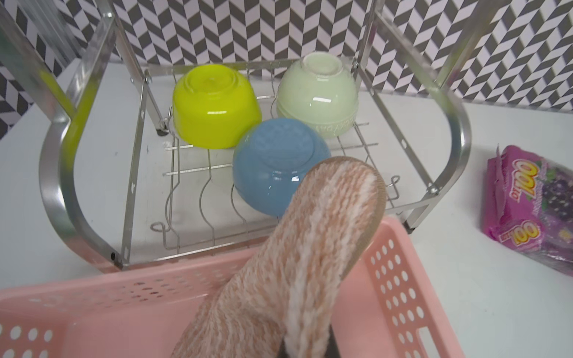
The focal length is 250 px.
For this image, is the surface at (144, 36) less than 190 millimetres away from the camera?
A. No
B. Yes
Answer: A
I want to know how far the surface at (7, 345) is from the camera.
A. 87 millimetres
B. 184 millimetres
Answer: B
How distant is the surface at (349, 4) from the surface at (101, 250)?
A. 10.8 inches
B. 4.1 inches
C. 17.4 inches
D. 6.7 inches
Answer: C
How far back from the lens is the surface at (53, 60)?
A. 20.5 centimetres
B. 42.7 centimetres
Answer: B
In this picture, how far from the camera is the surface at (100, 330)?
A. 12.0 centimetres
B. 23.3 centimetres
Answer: B
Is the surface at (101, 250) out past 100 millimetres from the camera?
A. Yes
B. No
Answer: A
